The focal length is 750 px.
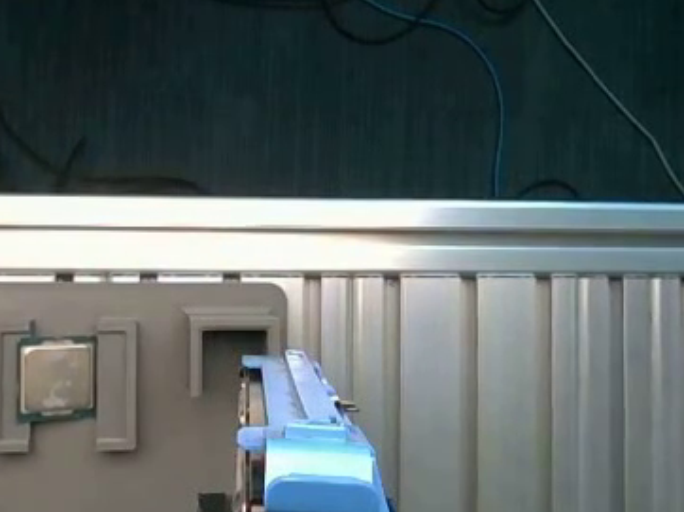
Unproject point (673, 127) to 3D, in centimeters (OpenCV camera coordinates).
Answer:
(56.6, -22.2, 134.0)

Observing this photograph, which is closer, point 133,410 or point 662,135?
point 133,410

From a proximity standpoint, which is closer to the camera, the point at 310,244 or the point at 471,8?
the point at 310,244

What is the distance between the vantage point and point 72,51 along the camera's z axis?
3.731ft

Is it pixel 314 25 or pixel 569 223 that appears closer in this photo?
pixel 569 223

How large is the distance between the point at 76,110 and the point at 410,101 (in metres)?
0.543

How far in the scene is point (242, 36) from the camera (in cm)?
119.5

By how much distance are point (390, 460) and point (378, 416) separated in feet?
0.075

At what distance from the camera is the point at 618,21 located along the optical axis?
1321 millimetres

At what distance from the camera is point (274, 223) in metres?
0.367

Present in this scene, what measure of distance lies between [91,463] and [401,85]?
3.312 feet

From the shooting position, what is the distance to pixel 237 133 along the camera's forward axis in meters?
1.189

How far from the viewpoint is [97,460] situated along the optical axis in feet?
1.108

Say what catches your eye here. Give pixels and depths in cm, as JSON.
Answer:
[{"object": "grey fixture tray", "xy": [165, 499], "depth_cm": 34.4}, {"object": "square processor chip", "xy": [55, 382], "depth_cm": 32.7}]

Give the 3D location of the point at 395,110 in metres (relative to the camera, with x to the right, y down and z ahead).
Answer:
(0.087, -0.240, 1.245)

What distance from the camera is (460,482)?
15.15 inches

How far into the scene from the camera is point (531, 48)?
129.3cm

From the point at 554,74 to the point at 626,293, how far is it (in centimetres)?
97.6
